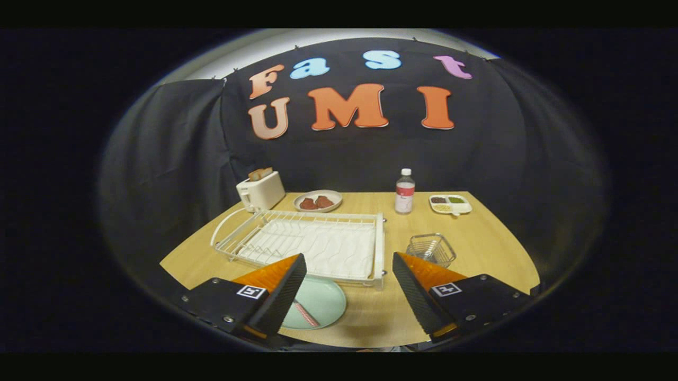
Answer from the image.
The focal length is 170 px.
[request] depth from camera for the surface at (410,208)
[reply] Somewhere near 55.3cm.
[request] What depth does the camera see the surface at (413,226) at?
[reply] It's about 50.1cm away.
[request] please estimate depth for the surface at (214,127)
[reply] It's about 73.6cm away.
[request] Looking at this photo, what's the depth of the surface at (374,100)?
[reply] I'd say 58.9cm.
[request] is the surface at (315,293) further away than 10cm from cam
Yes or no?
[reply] Yes.
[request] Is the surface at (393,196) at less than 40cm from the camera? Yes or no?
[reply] No.
